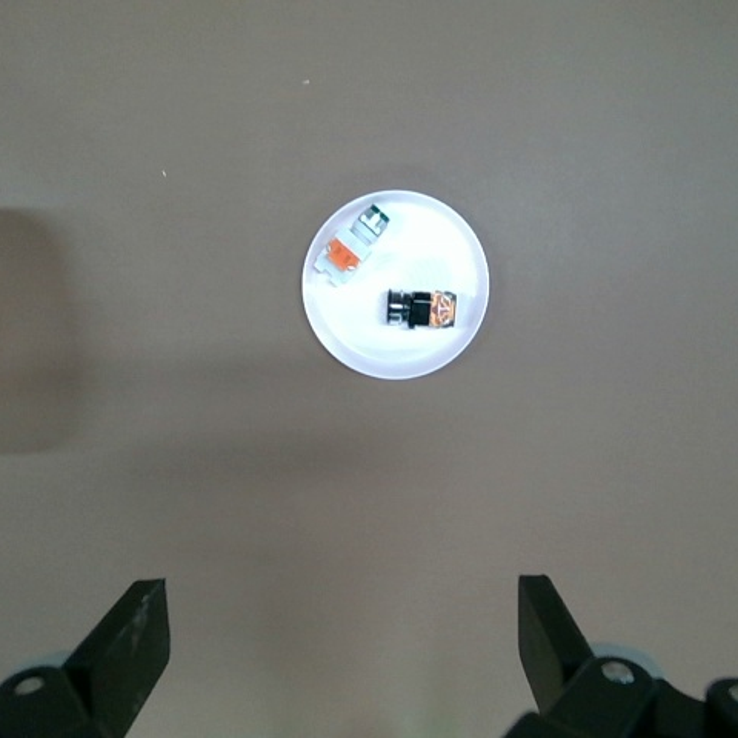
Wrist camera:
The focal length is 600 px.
true width of the plate at (428, 249) (metres) ... 0.18
viewer distance to the plate at (428, 249) (metres) ... 0.59
